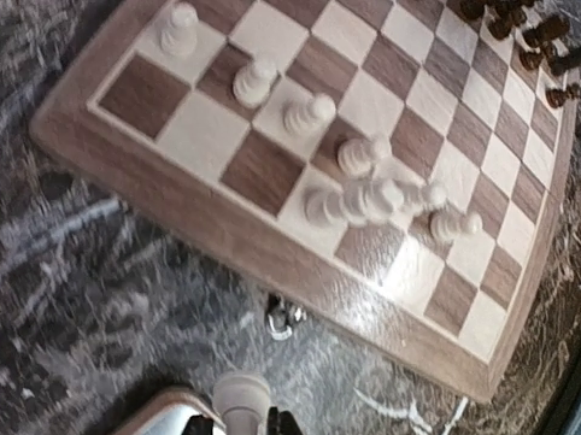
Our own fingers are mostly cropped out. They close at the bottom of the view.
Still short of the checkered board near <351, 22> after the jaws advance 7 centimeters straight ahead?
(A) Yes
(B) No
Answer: A
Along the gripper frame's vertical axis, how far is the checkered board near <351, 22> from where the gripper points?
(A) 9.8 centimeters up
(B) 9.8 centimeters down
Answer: A
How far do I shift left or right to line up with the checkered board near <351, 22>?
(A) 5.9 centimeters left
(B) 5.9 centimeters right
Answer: B
